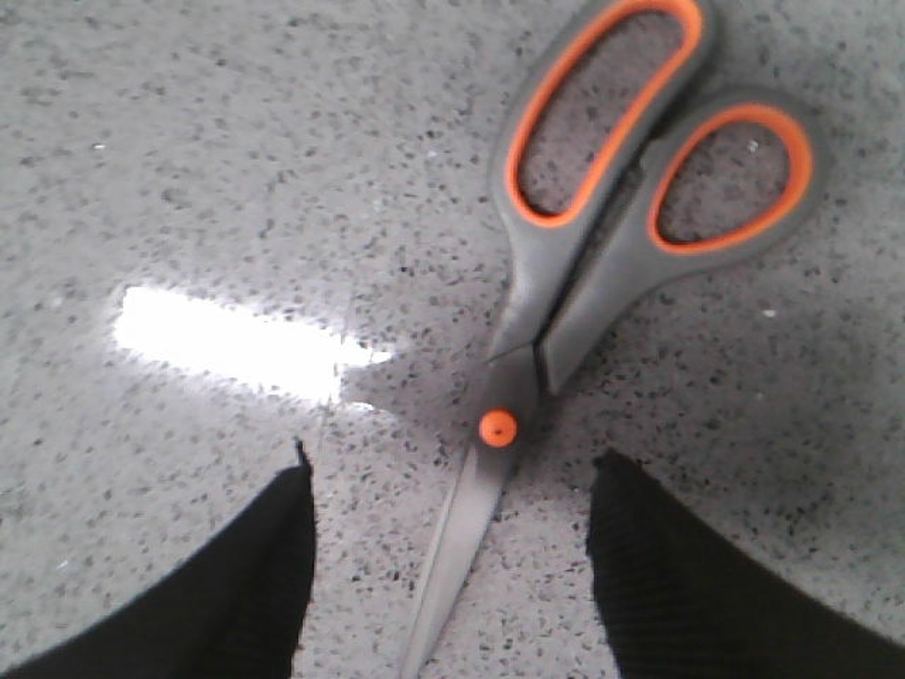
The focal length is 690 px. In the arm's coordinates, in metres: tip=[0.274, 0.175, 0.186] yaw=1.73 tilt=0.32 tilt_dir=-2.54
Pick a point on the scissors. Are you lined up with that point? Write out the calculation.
Scissors: pixel (552, 321)
Spot straight below the gripper: (494, 424)
Gap right in the picture ≈ 0.015 m
Gap up in the picture ≈ 0.027 m
Picture right, in the arm's axes = (cos(yaw), sin(yaw)) = (cos(1.73), sin(1.73)) = (-0.159, 0.987)
Picture up, in the arm's axes = (-sin(yaw), cos(yaw)) = (-0.987, -0.159)
Move = gap right × picture right + gap up × picture up = 0.015 × (-0.159, 0.987) + 0.027 × (-0.987, -0.159) = (-0.029, 0.011) m
Target = tip + move = (0.274, 0.175) + (-0.029, 0.011) = (0.245, 0.186) m
Length of the move = √((-0.029)² + 0.011²) = 0.031 m
Lined up (within 0.02 m)? 0.031 ≥ 0.02, so no
